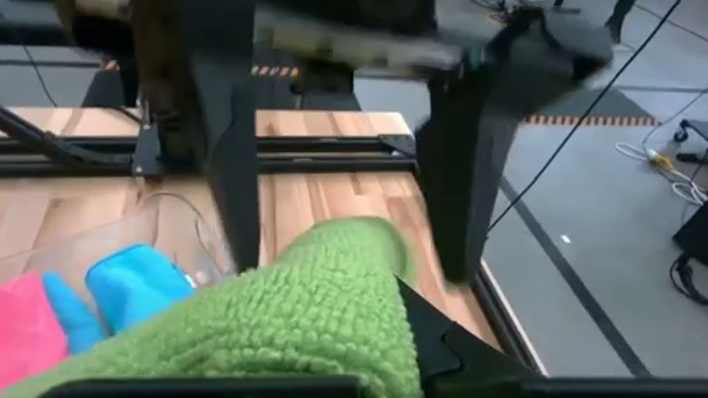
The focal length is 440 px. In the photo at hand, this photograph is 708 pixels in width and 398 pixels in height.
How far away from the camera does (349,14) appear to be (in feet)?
0.475

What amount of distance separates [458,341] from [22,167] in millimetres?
686

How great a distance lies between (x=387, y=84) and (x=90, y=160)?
8.007ft

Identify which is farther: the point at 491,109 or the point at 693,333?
the point at 693,333

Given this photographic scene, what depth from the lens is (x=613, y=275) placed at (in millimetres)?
1868

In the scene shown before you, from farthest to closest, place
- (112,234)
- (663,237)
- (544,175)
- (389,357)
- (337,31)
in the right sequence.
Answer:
(544,175) → (663,237) → (112,234) → (337,31) → (389,357)

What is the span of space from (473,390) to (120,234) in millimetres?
570

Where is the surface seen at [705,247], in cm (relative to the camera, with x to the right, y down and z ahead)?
(149.5, 21.0, 194.4)

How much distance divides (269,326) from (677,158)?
324.4cm

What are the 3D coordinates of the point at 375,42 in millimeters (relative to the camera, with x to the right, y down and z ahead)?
(7, -53, 153)

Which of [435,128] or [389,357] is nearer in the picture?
[389,357]

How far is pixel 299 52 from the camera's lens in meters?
0.149

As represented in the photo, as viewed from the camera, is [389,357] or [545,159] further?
[545,159]

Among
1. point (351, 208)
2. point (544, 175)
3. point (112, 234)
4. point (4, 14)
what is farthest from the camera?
point (544, 175)

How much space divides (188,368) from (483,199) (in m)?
0.108

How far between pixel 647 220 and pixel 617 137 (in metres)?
0.800

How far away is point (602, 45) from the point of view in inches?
6.26

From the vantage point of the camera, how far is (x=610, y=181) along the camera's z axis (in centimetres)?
242.1

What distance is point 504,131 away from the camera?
0.151 meters

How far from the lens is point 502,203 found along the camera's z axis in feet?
6.965

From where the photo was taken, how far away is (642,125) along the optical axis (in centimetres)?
296.4

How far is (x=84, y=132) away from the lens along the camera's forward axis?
26.11 inches

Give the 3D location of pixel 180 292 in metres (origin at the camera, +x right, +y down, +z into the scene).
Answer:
(-0.180, 0.097, 0.442)
